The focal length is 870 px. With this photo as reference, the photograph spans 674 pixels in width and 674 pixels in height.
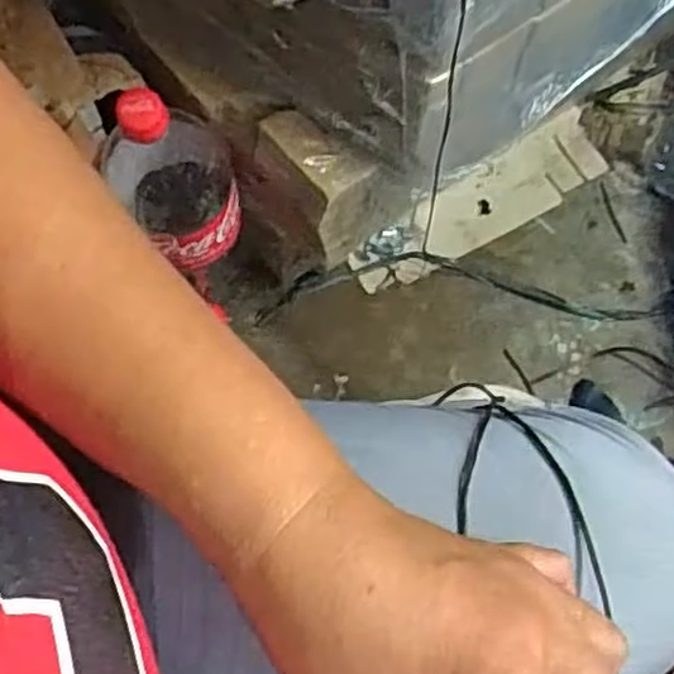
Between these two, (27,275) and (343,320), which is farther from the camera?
(343,320)

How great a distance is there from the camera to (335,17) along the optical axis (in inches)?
22.58

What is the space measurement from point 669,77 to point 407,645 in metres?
0.864

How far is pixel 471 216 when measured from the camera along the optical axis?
2.881ft

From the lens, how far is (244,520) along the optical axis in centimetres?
24.2

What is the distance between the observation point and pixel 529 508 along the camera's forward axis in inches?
12.14

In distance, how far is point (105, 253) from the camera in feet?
0.827

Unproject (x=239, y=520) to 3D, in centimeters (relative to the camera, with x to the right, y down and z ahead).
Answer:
(-2.7, 5.1, 24.3)

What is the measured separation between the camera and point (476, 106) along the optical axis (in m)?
0.620

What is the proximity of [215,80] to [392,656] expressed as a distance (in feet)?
1.763

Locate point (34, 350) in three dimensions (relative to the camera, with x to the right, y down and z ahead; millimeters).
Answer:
(-86, 4, 251)

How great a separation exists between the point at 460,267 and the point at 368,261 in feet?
0.297

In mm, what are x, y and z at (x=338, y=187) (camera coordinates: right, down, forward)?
(1, -109, 642)

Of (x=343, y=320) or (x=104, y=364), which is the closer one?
(x=104, y=364)

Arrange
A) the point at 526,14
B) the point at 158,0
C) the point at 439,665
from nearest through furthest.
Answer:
the point at 439,665, the point at 526,14, the point at 158,0

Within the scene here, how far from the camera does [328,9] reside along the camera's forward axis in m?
0.572

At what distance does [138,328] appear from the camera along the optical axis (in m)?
0.248

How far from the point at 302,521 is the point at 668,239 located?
0.720 metres

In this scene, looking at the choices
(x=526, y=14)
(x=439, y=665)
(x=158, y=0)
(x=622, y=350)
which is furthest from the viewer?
(x=622, y=350)

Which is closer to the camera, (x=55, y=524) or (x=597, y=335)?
(x=55, y=524)

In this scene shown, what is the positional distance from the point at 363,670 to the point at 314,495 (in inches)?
1.96

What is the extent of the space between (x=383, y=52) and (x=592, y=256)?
37.9cm

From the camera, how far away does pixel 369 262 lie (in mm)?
845
